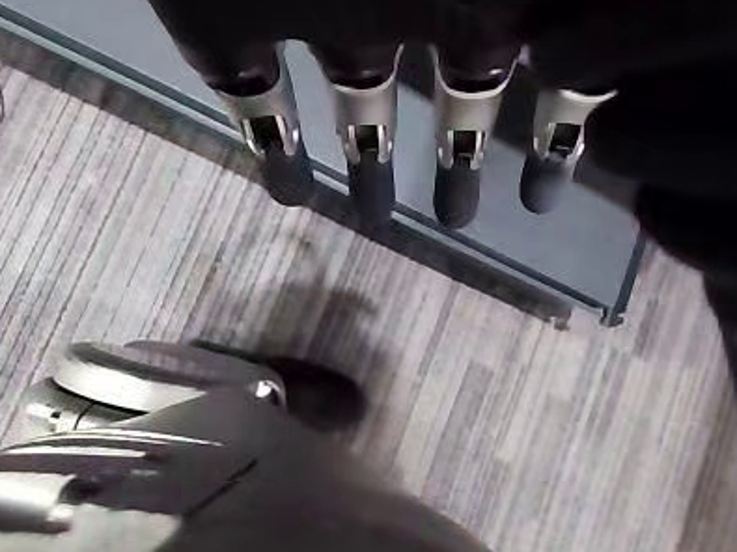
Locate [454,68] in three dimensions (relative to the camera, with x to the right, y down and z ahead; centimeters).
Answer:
(1.8, -4.3, 12.2)

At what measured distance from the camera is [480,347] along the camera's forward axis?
628mm

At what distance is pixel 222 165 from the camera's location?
1.977 feet

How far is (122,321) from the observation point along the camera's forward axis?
0.565m

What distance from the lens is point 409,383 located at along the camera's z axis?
607mm

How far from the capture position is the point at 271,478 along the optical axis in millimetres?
165

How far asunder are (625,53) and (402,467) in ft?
1.895

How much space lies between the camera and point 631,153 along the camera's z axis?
75 mm

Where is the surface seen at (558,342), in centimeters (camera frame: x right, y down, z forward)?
(22.7, 7.8, 64.7)

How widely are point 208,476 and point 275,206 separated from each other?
46.3 cm

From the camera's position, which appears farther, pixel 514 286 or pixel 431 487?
pixel 514 286

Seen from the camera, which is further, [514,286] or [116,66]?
[514,286]

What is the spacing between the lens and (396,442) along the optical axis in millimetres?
595

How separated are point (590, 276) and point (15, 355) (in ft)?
1.730

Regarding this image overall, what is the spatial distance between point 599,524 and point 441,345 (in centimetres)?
29.7

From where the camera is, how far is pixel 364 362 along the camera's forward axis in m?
0.601

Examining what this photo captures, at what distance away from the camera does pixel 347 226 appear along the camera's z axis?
0.618 metres

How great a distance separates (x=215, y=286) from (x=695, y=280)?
1.912ft

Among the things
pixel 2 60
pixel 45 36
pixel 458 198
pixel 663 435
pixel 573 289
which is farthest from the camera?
pixel 663 435

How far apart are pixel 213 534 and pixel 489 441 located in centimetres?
53.9

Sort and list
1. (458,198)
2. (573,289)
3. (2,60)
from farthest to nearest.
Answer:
1. (2,60)
2. (573,289)
3. (458,198)

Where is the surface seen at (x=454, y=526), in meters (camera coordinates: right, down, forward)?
(0.024, 0.069, 0.148)

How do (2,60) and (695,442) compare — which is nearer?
(2,60)
